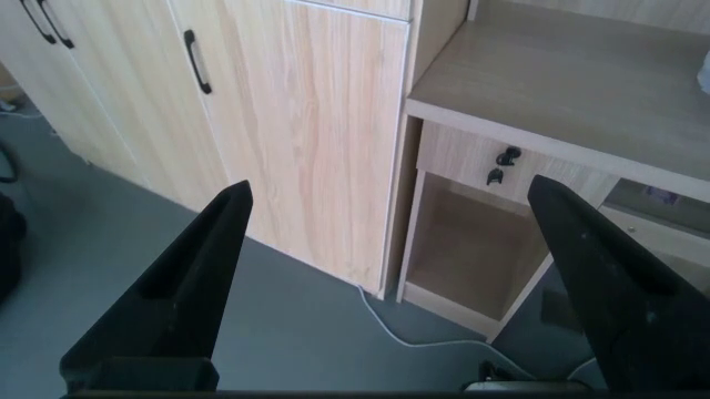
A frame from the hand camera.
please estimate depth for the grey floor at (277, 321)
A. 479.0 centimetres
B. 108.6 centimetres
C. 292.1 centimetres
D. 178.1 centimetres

B

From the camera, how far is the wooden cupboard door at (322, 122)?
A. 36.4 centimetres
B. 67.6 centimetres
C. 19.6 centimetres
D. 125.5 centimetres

B

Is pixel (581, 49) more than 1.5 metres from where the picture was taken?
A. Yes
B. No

B

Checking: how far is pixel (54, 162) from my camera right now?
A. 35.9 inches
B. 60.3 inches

B

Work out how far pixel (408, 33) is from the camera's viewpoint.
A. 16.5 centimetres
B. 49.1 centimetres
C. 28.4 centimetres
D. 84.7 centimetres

B

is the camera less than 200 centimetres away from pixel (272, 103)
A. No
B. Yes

B

